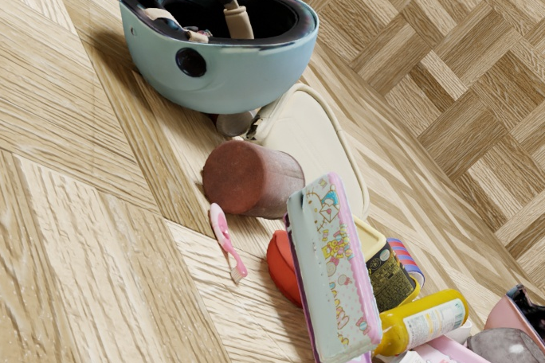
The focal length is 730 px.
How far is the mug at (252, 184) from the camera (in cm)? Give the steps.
Edge pixels: (202, 179), (305, 179)
Physical size ≈ 12.6 cm
Size in the image = 305 − 202 = 103 px
Depth = focal length × physical size / size in the image = 730 × 12.6 / 103 = 89.3 cm
